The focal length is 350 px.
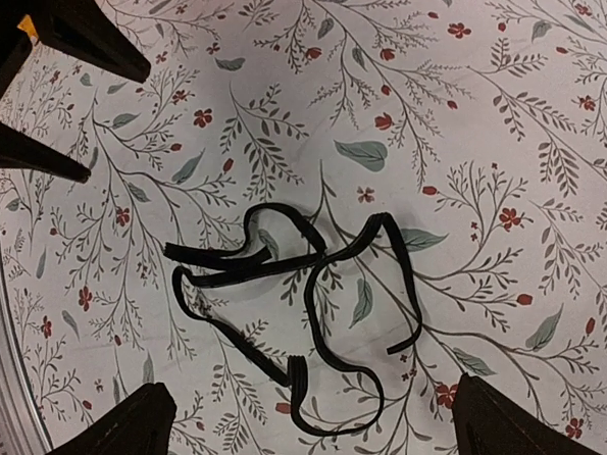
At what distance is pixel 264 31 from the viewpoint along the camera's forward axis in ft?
0.810

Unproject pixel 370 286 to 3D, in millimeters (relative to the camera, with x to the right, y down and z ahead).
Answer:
(37, 33, 189)

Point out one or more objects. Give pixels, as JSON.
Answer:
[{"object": "cables", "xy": [317, 257]}]

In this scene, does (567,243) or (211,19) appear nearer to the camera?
(567,243)

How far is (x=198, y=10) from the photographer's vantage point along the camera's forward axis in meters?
0.274

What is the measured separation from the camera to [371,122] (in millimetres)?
209

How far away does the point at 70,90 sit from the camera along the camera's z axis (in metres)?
0.299

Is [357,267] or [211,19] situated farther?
[211,19]

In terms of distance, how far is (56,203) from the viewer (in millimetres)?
265

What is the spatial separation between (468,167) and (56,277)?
0.327m

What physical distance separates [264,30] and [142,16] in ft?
0.531

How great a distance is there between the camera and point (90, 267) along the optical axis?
23.9cm

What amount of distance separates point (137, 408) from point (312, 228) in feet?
0.467

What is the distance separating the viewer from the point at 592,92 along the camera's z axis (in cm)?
17.6

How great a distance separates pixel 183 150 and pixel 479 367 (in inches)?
9.43

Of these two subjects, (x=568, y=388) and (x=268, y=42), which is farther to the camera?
(x=268, y=42)

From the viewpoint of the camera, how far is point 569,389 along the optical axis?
14.7cm

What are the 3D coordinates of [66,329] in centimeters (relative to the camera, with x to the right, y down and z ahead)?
(-19.6, 8.4, 23.4)
